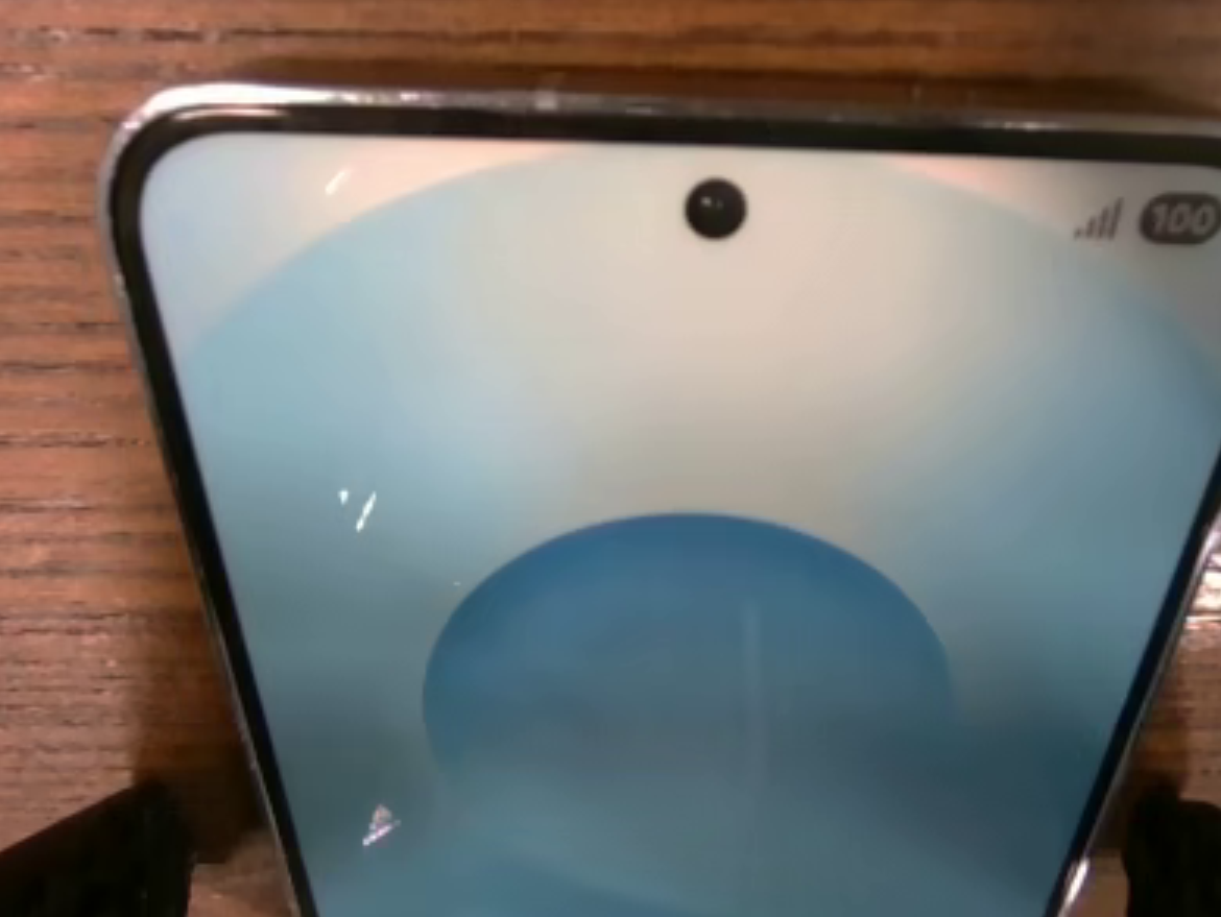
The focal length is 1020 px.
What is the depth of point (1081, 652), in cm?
7.9
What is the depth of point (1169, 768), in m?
0.10
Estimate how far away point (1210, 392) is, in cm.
6.7
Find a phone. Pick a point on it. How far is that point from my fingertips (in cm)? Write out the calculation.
Where the fingertips would meet: pixel (668, 847), depth: about 9.5 cm
Phone: pixel (709, 411), depth: about 6.6 cm
Forward = object depth - fingertip depth = 6.6 - 9.5 = -2.9 cm
Right of the fingertips: about 0.3 cm
Down from the fingertips: about -3.9 cm
Distance = sqrt(forward^2 + right^2 + down^2) = sqrt((-2.9)^2 + 0.3^2 + (-3.9)^2) = 4.9 cm
